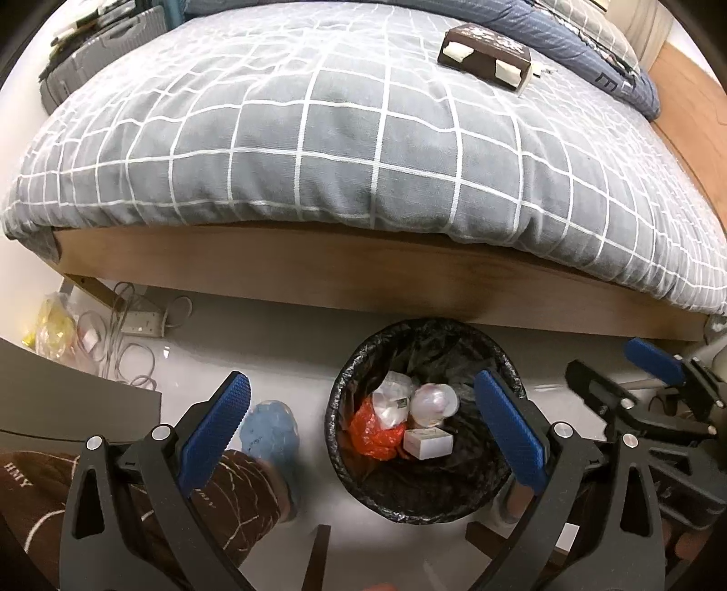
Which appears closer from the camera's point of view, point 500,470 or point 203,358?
point 500,470

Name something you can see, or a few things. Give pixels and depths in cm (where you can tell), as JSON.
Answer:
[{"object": "grey checked duvet", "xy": [317, 150], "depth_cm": 15.0}, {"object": "orange bag", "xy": [374, 431], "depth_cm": 44.1}, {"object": "yellow bag", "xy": [54, 328]}, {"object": "brown carton", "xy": [484, 52]}, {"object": "black liner", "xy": [338, 409], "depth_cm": 32.0}, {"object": "small white box", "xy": [427, 443], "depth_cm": 42.7}]

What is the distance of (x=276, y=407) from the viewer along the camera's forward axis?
0.52m

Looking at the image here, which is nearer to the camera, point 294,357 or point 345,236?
point 345,236

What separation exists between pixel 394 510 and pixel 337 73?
0.44m

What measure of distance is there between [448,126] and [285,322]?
54.7 centimetres

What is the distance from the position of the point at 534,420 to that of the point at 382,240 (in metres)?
0.18

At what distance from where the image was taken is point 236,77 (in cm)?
15.6

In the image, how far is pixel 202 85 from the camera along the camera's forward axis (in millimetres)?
153

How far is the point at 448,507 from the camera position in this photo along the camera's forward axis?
27.8 centimetres

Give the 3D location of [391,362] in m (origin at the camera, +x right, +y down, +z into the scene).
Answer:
(0.048, 0.098, 0.423)

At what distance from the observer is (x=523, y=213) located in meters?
0.16

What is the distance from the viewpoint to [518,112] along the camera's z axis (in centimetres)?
16.0

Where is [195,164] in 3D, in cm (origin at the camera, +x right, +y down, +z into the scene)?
(-11.3, -9.1, 15.1)

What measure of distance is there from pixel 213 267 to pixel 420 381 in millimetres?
407

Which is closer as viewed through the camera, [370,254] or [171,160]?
[171,160]

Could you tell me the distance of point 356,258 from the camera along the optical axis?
9.96 inches

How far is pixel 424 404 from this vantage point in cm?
44.3
